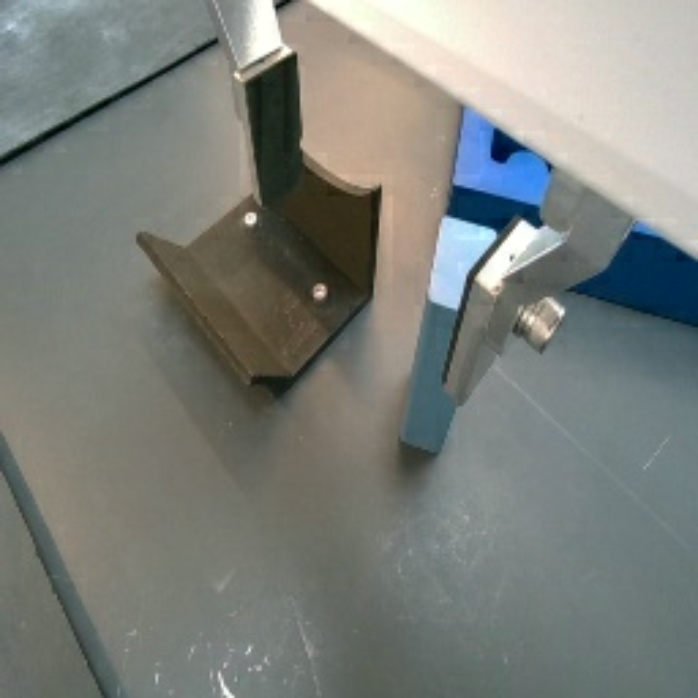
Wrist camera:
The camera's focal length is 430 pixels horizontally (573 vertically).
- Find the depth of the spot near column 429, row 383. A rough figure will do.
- 0.21 m.
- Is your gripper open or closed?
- It's open.
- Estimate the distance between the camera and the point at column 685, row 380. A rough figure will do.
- 0.27 m.
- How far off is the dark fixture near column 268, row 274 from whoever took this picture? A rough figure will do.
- 0.30 m.
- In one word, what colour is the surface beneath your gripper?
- Grey.
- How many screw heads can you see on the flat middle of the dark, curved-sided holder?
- There are two screw heads on it.
